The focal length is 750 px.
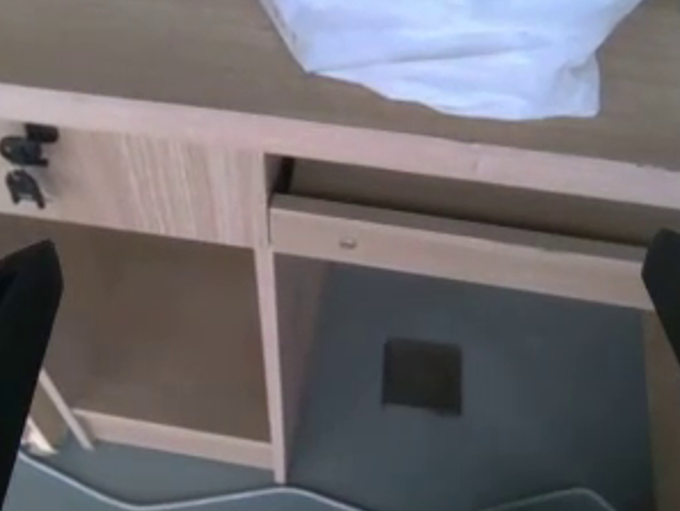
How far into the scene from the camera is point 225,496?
992 mm

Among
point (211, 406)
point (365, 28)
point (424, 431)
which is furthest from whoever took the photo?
point (424, 431)

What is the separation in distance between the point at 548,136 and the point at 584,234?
126 millimetres

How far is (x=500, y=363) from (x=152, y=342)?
20.12 inches

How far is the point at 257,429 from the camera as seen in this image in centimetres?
93.6

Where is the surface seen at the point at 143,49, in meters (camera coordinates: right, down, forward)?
(-0.117, -0.122, 0.443)

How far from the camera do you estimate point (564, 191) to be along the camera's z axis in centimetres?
43.2

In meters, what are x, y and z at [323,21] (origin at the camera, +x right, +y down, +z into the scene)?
(-0.009, -0.121, 0.397)

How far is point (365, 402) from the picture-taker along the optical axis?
3.551 ft

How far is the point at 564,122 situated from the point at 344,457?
2.333 ft

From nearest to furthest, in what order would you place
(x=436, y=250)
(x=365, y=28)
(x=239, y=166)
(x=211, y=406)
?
(x=365, y=28)
(x=239, y=166)
(x=436, y=250)
(x=211, y=406)

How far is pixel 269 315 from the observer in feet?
2.133

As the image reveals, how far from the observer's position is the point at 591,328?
1.181 m

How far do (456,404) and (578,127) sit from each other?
0.721 m

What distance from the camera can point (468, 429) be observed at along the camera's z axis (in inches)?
41.98

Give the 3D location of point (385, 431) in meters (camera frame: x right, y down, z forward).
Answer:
(0.063, 0.250, 1.057)

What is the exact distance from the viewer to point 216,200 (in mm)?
507

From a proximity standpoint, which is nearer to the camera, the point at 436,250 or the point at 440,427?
the point at 436,250

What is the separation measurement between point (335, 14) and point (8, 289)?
0.315 m

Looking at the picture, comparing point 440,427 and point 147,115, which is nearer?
point 147,115

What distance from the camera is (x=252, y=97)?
423 millimetres

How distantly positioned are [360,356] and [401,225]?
2.089 feet
